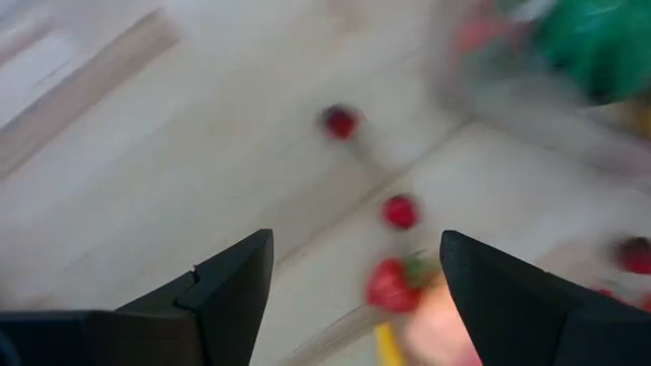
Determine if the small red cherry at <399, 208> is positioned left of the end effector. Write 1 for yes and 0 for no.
0
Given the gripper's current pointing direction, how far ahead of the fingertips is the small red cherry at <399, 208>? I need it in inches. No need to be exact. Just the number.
3
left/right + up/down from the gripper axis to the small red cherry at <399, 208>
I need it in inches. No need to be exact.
right: 1 and down: 1
